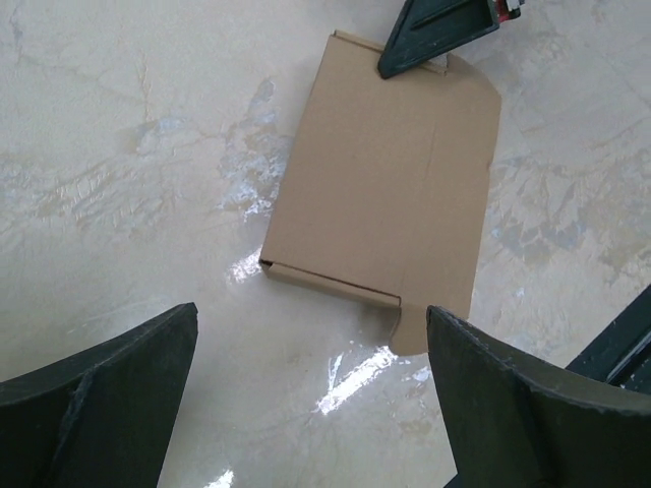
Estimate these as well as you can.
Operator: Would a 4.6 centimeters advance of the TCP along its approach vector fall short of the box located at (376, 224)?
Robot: Yep
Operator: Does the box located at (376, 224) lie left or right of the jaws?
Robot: Right
